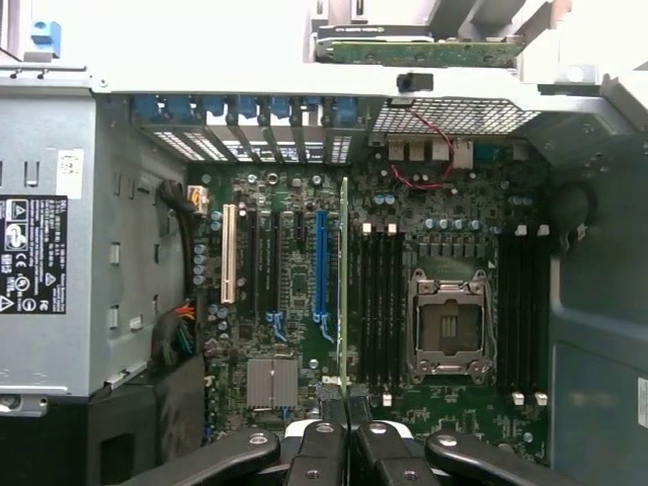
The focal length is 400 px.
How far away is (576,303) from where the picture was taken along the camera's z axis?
0.324 meters

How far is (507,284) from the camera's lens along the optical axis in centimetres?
35.8

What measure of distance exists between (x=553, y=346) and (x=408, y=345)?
12.8 cm

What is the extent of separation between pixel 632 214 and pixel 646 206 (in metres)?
0.014

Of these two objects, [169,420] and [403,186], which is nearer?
[169,420]

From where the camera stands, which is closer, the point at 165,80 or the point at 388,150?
the point at 165,80

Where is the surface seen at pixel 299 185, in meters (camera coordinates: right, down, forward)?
(-0.022, -0.056, 0.359)

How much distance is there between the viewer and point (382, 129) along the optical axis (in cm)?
31.7

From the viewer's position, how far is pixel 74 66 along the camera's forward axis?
21.5 centimetres

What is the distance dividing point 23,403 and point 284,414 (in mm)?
199

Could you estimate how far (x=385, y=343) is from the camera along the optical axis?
35.6 centimetres

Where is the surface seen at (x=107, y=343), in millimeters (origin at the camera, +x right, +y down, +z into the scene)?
(-126, 56, 232)

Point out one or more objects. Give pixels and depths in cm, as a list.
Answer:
- CPU socket (449, 323): 35.6 cm

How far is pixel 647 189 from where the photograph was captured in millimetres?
249

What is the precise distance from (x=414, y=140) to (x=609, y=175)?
146mm

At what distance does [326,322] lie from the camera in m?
0.348

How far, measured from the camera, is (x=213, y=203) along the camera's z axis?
1.183ft
